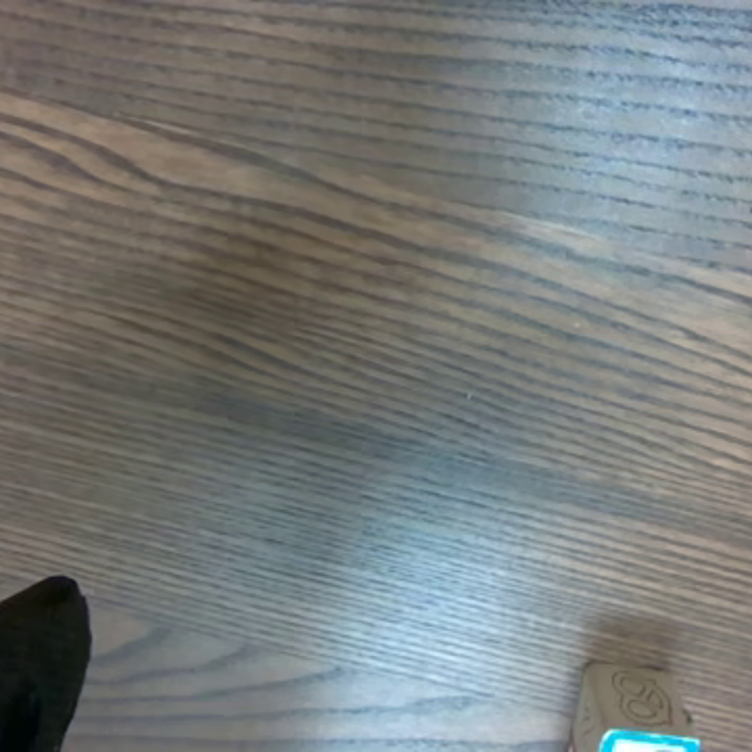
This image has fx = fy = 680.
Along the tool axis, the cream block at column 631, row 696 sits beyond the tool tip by 0.084m.
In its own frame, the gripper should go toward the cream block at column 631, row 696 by 0.067m to the right and 0.121m down.
